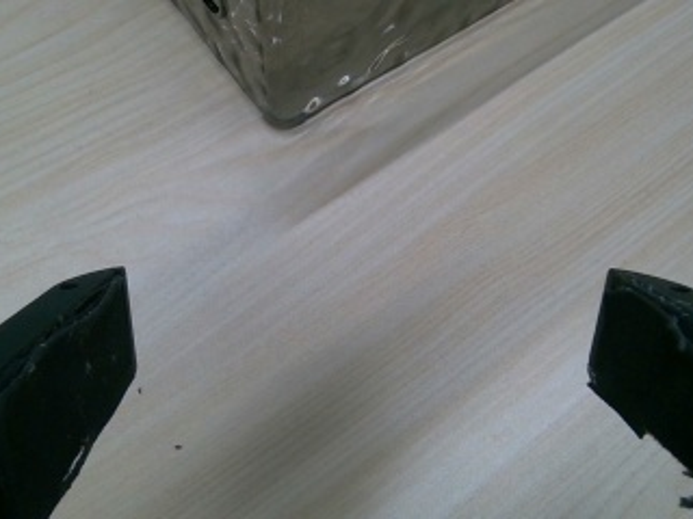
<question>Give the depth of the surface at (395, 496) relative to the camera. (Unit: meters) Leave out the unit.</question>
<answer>0.152</answer>
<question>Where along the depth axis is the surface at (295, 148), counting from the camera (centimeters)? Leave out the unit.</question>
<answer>19.2</answer>
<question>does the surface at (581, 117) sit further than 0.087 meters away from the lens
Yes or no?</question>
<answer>yes</answer>
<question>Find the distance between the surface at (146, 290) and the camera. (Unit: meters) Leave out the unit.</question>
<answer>0.166</answer>
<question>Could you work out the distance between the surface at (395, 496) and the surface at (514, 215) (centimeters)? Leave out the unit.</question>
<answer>11.4</answer>
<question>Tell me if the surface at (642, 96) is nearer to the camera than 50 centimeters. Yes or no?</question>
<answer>yes</answer>
